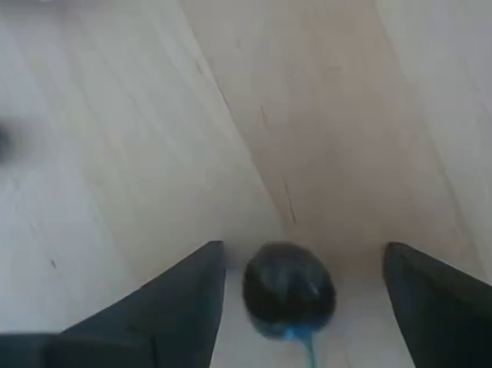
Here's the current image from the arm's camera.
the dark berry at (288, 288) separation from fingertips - 1 centimeter.
